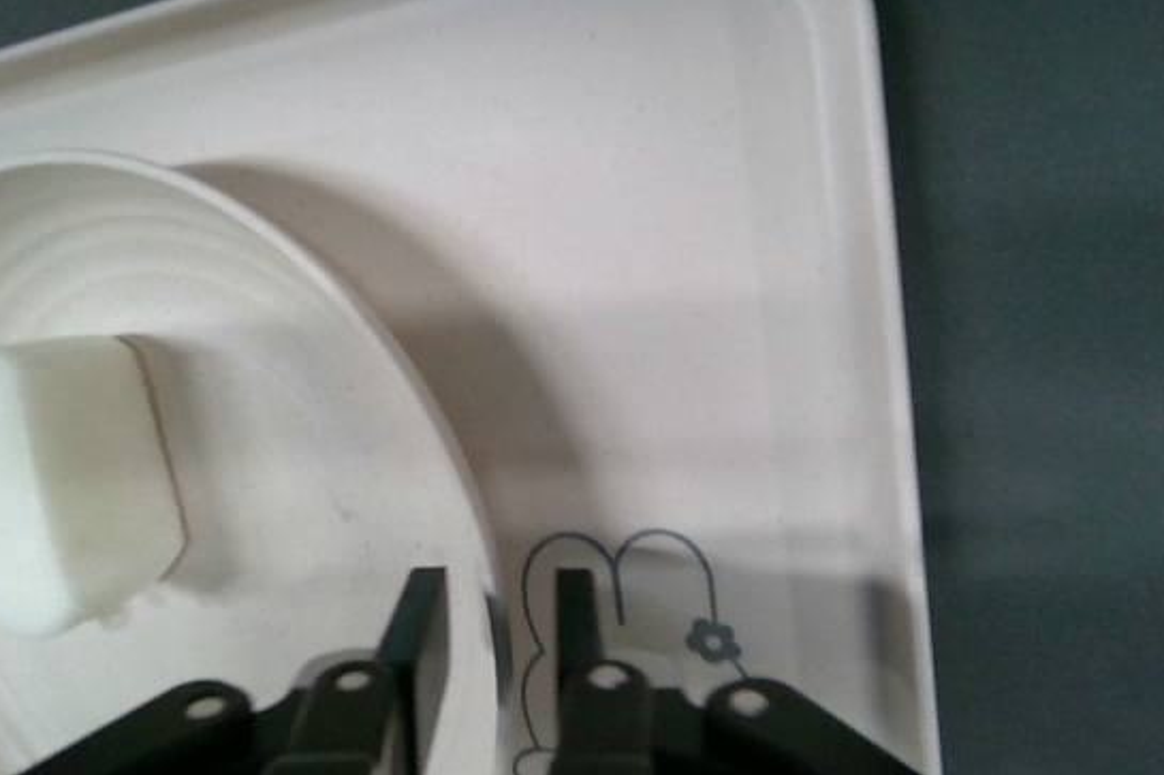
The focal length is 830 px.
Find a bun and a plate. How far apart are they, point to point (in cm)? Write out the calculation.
Bun: pixel (52, 487), depth ≈ 16.4 cm
Plate: pixel (272, 293), depth ≈ 17.6 cm
Gap in the image plane ≈ 5.6 cm
Depth gap = 17.6 - 16.4 = 1.2 cm
Total distance = √(gap in the image plane² + depth gap²) = √(5.6² + 1.2²) = 5.7 cm
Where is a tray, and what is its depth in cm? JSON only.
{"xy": [658, 210], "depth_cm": 15.1}
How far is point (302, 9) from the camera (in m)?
0.170
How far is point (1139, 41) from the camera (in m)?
0.127
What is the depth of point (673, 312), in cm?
15.3
